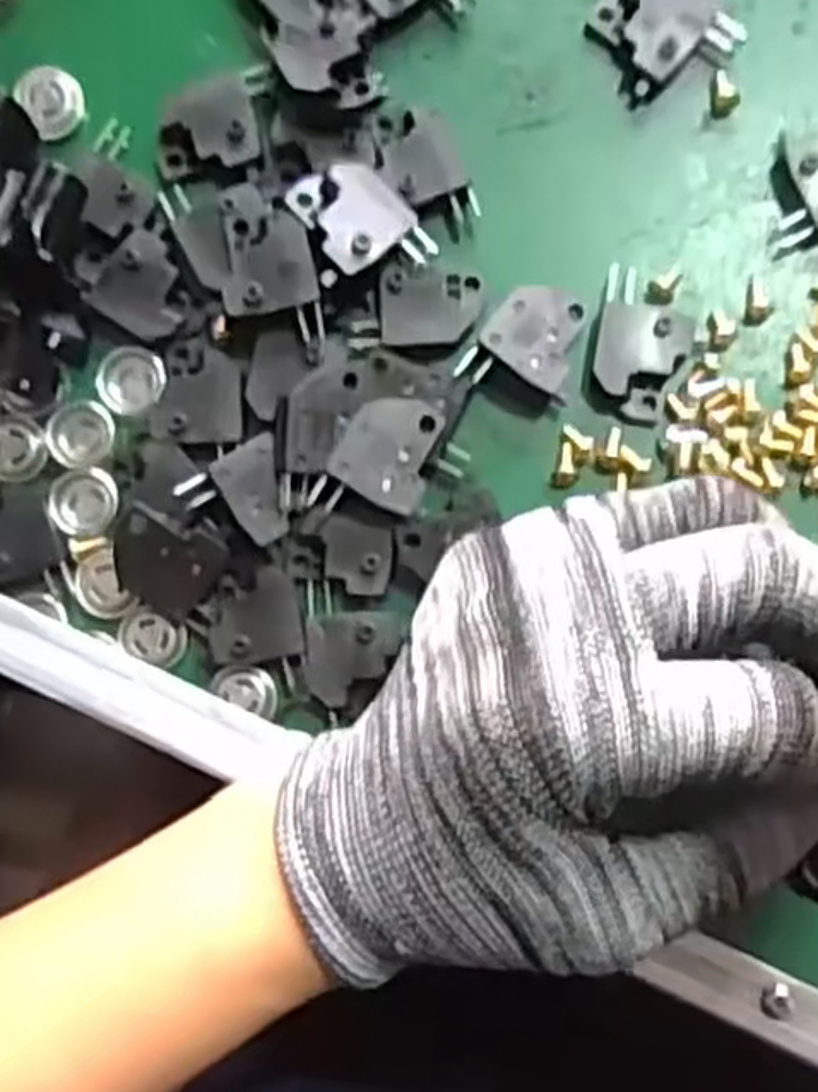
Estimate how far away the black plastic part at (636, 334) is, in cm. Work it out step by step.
Opposite edges: (635, 269), (604, 399)
Physical size ~ 3.5 cm
Size in the image = sqrt((635 - 604)**2 + (399 - 269)**2) = 134 px
Focal length ~ 1160 px
Distance from the camera = focal length * physical size / size in the image = 1160 * 3.5 / 134 = 30.3 cm
